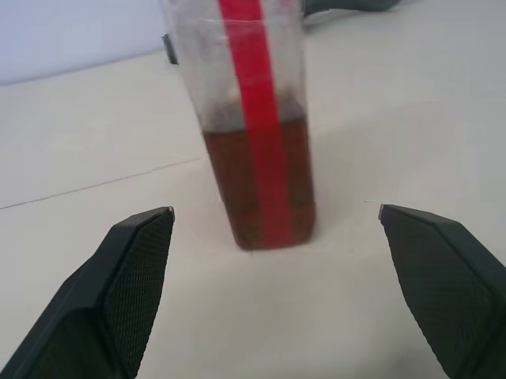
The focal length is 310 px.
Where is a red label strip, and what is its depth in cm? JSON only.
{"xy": [243, 19], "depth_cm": 10.3}
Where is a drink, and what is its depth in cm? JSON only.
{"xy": [229, 149], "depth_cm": 12.9}
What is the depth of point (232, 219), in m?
0.151
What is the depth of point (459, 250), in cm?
6.6
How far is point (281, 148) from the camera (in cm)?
13.0
